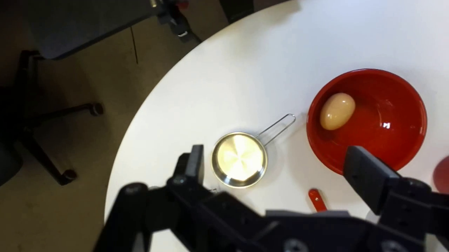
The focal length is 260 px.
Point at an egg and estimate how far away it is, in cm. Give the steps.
Pixel: (337, 111)
Edges: (323, 128), (349, 95)
Span in pixels = √((349 - 323)² + (128 - 95)²) = 42 px
Real span ≈ 6.6 cm
Depth = focal length · real span / span in pixels = 260 · 6.6 / 42 = 40.9 cm
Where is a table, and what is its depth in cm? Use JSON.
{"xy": [210, 95], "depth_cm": 47.9}
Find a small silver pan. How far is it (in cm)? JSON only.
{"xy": [240, 159], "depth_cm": 47.6}
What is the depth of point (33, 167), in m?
1.506
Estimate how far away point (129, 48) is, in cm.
135.0
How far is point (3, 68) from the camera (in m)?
1.463
